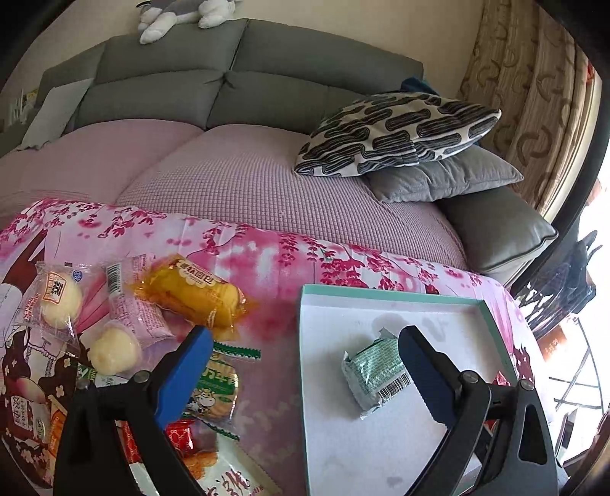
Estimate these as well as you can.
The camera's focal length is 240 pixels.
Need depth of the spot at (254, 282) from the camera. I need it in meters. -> approx. 0.244 meters
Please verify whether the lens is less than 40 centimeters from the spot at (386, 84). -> no
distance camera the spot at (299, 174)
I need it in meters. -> approx. 0.419 meters
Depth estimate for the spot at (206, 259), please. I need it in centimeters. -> approx. 24.8 centimeters
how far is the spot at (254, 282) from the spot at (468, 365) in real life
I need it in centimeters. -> approx. 28.6 centimeters
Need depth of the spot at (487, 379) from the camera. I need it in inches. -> approx. 8.2 inches
